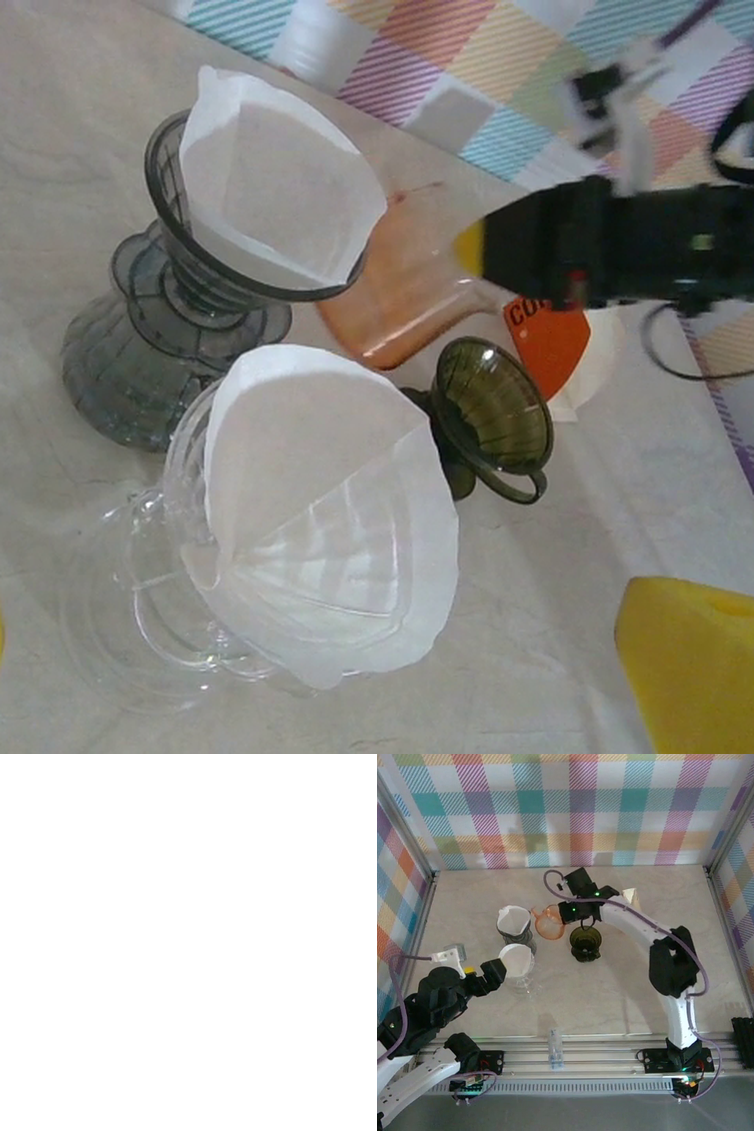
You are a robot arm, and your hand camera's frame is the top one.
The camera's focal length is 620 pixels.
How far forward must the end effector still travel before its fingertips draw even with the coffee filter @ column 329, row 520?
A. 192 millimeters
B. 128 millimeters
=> B. 128 millimeters
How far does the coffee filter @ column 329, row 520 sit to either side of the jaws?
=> right by 10 millimeters
